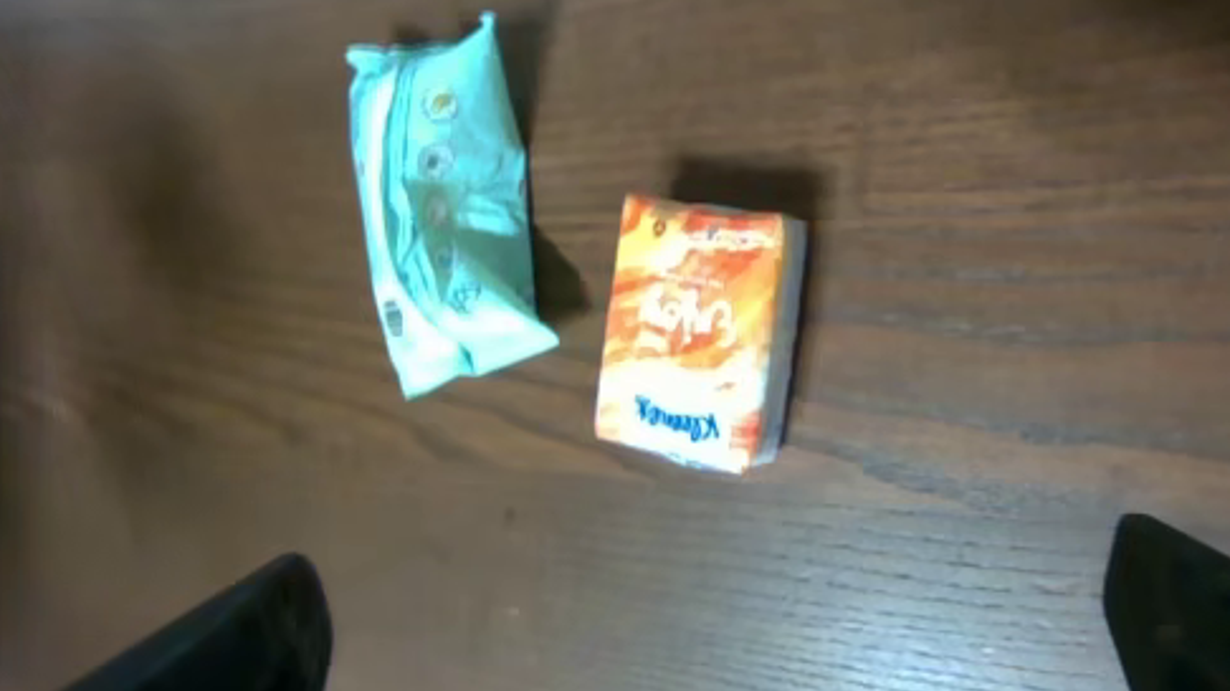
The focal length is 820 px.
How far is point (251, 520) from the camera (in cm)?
36.7
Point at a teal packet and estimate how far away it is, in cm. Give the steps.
Position in the image: (439, 158)
Endpoints: (420, 47), (474, 374)
Size in pixels = √((474 − 420)² + (374 − 47)²) = 331 px
Physical size ≈ 11.2 cm
Depth = focal length × physical size ÷ size in pixels = 820 × 11.2 ÷ 331 = 27.7 cm
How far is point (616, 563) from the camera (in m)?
0.279
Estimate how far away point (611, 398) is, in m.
0.246
